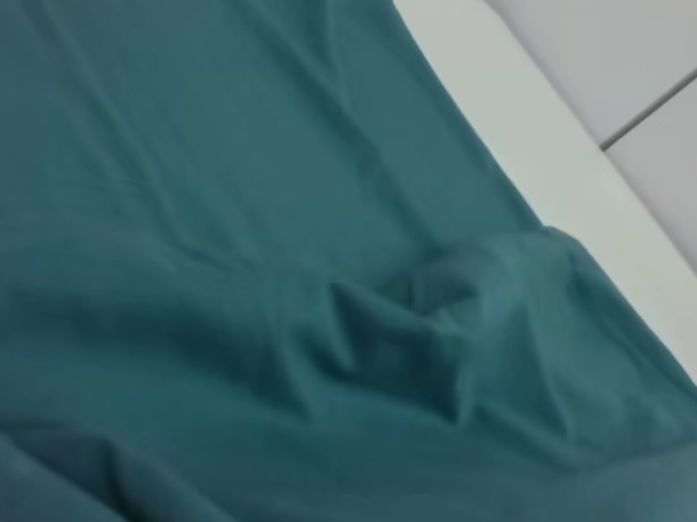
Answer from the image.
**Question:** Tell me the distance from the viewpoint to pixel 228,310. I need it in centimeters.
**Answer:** 34.1 centimeters

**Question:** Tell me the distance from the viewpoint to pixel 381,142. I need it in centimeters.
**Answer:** 53.1 centimeters

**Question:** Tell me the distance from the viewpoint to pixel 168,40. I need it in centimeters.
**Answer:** 44.7 centimeters

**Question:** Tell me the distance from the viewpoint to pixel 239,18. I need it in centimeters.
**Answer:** 50.8 centimeters

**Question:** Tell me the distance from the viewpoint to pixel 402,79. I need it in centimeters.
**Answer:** 61.8 centimeters

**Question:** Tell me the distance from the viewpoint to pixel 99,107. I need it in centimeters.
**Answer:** 37.6 centimeters

